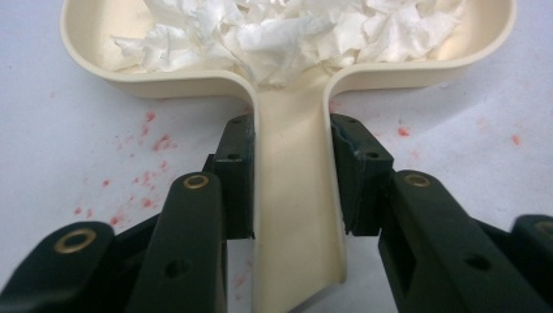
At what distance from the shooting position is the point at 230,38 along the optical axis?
4.31 inches

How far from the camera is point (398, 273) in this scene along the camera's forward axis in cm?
6.9

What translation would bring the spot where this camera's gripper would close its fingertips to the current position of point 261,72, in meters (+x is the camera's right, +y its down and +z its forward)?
(-0.011, -0.028, 0.001)

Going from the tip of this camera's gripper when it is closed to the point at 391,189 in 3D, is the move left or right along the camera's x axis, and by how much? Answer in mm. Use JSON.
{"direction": "right", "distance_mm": 25}

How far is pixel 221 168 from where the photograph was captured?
76 millimetres

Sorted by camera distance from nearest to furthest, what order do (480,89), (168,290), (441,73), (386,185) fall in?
1. (168,290)
2. (386,185)
3. (441,73)
4. (480,89)

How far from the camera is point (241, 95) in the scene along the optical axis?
10.8 cm

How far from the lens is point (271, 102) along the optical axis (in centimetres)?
10.8

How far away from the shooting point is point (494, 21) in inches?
4.02

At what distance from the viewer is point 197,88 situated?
0.105 metres

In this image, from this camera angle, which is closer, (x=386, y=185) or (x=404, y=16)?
(x=386, y=185)

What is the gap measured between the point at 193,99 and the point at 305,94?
5.3cm

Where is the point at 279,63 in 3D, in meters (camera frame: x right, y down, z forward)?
(0.001, -0.036, 0.108)

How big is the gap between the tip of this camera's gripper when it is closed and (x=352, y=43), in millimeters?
46

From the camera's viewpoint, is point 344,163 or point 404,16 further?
point 404,16

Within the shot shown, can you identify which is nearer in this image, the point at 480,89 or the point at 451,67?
the point at 451,67

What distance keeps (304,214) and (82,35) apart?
0.364 feet

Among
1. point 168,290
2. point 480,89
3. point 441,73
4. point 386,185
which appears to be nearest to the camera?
point 168,290

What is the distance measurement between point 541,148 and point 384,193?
9.0cm

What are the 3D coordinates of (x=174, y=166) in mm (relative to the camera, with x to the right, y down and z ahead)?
(-44, 4, 122)

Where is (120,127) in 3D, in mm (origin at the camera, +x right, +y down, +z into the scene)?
(-71, -13, 127)

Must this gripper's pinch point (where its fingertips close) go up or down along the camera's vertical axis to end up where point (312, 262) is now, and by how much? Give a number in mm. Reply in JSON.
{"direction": "down", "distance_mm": 38}

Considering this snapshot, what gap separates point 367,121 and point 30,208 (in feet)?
0.492

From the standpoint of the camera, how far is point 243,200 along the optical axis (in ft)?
0.258

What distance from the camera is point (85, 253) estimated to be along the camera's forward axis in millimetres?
53

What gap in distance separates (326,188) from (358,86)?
4.1 centimetres

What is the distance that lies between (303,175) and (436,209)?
0.044 metres
